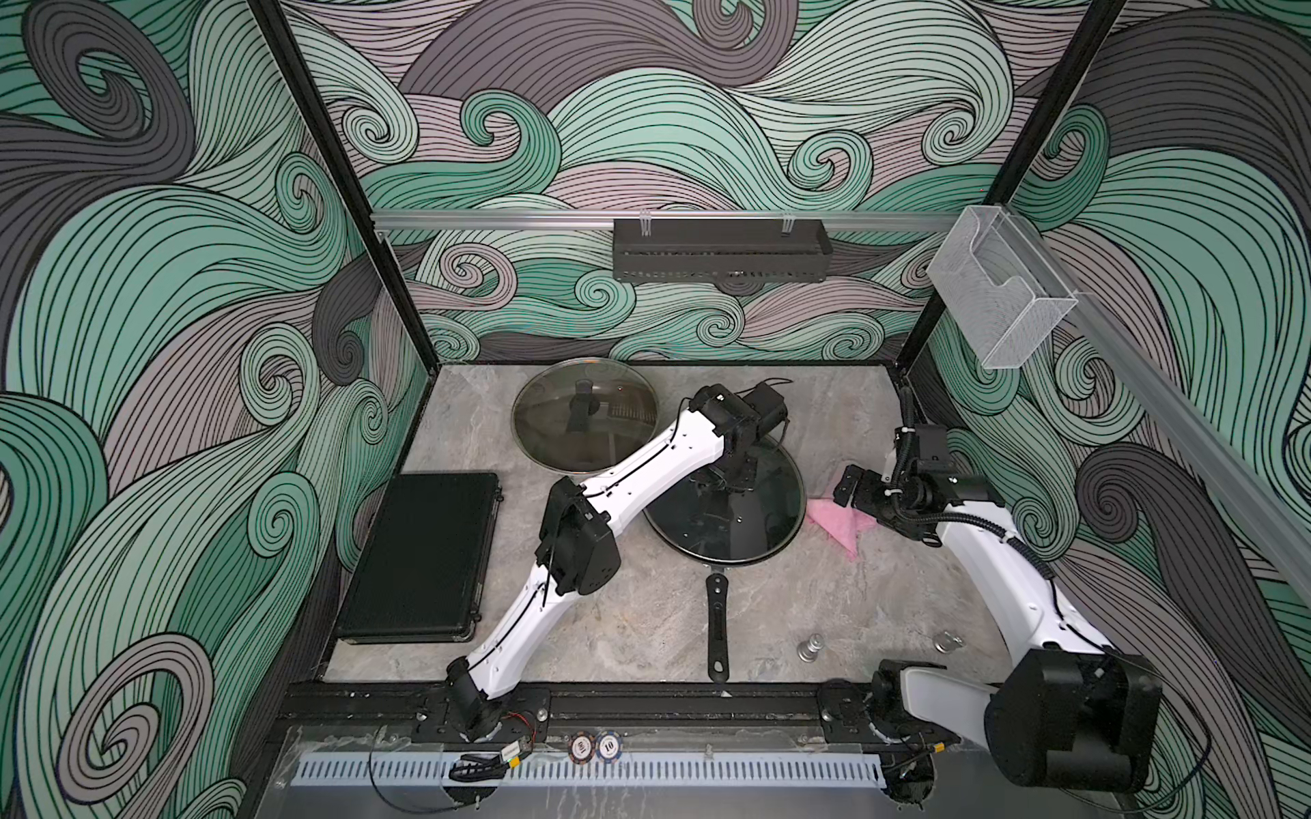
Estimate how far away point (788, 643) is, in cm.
82.0
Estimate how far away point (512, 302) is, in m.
1.151
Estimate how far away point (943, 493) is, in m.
0.568
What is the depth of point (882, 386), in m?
1.196
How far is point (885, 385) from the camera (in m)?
1.200
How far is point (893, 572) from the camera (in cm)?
89.6
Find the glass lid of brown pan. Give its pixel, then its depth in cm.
(573, 416), 91.4 cm
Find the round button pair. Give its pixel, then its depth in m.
(582, 744), 0.722 m
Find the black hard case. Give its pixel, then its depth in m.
(430, 536), 0.888 m
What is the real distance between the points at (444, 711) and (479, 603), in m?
0.158
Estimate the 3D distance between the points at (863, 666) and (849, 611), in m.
0.087
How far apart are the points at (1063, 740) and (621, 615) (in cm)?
59.7
